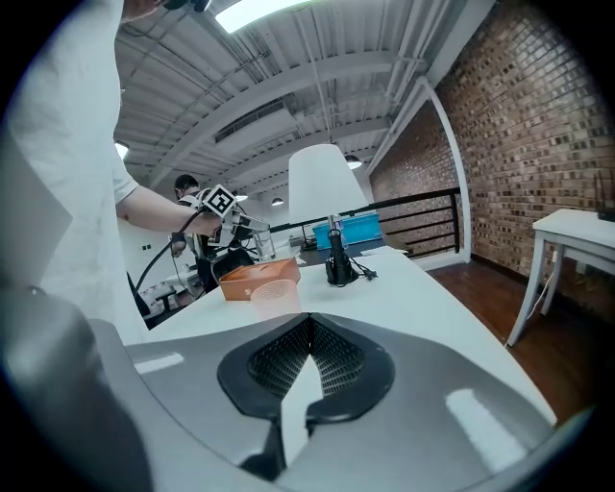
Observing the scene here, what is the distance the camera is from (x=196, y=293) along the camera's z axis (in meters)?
1.105

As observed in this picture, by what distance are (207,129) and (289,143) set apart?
2.216 metres

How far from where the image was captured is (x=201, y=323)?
32.0 cm

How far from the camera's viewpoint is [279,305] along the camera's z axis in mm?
199

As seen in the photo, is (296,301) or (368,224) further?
(368,224)

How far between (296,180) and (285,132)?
3381 mm

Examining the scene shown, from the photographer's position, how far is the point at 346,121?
2823 mm

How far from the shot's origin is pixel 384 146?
132.52 inches

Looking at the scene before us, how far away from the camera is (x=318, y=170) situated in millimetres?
298

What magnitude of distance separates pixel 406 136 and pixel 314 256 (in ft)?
10.955

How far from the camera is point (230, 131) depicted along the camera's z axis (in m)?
2.063

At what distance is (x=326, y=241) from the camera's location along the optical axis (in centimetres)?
88.0

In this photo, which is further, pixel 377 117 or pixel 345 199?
pixel 377 117

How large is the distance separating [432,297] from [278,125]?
121.10 inches

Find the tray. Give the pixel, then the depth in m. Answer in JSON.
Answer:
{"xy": [257, 278], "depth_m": 0.397}

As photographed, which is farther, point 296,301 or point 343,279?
point 343,279

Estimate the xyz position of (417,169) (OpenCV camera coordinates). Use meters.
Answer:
(2.122, -1.431, 2.273)

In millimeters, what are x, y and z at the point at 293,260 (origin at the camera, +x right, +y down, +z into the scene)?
(-53, 62, 491)
